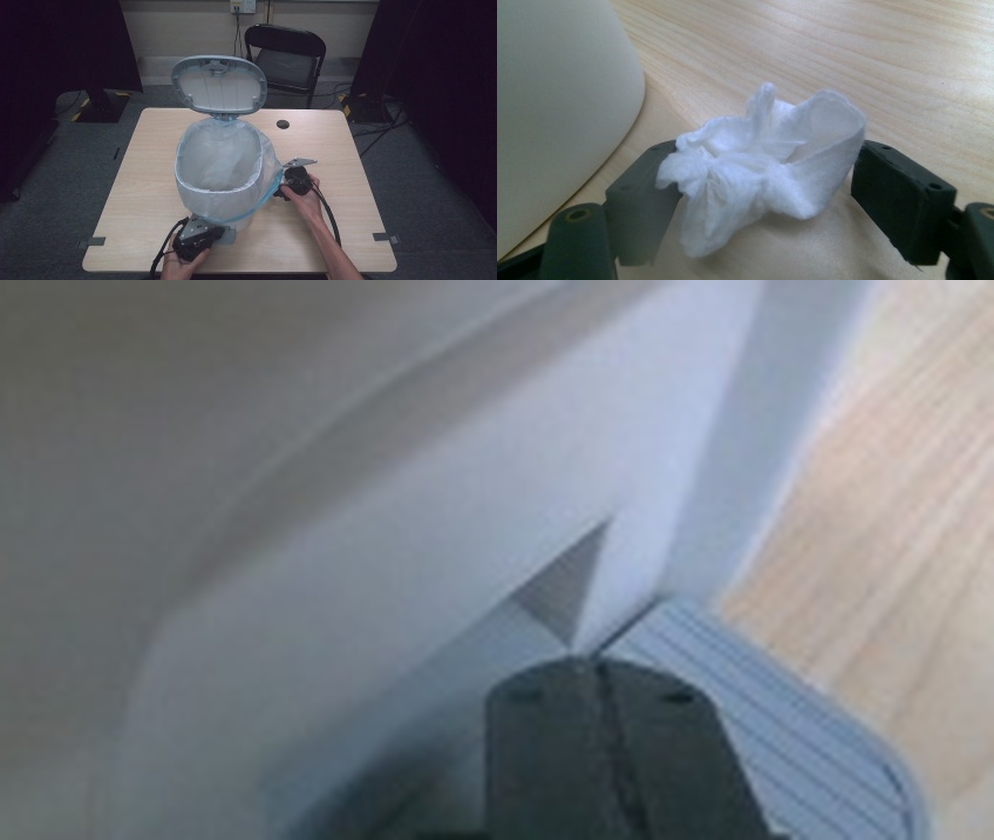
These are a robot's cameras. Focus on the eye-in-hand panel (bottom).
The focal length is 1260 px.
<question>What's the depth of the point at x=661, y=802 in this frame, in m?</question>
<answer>approximately 0.089 m</answer>
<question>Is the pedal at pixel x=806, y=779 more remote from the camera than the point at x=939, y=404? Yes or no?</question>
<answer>no</answer>
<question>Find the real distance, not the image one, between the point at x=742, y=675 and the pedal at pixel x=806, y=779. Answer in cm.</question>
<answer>approximately 2.0 cm</answer>
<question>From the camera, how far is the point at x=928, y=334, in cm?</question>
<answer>approximately 21.8 cm</answer>
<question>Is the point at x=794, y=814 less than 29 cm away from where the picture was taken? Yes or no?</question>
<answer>yes</answer>
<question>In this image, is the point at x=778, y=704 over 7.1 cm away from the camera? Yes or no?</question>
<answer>yes</answer>
